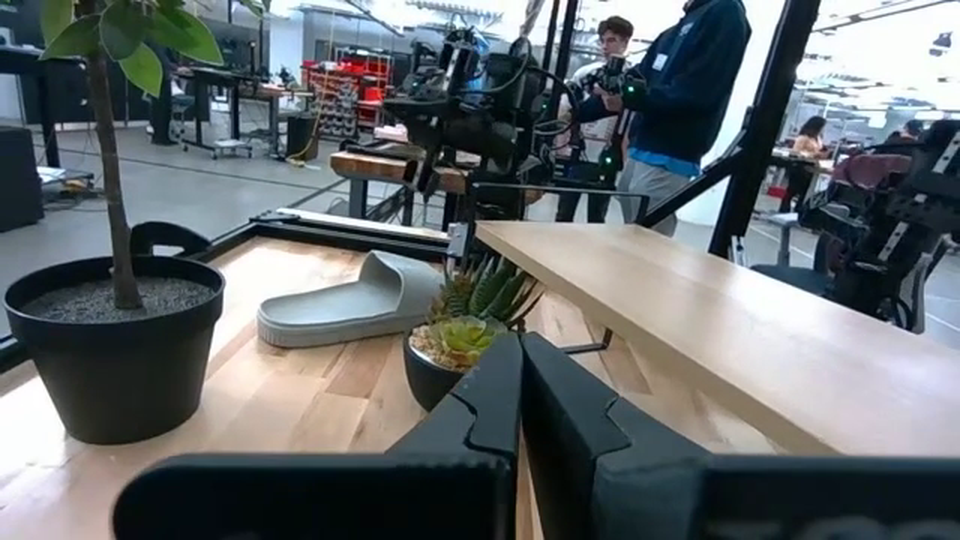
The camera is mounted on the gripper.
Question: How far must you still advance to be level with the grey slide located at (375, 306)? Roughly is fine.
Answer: Approximately 15 inches.

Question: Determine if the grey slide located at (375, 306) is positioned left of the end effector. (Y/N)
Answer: Y.

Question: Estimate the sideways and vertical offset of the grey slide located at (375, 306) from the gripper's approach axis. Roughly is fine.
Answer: Left: 5 inches, then down: 6 inches.

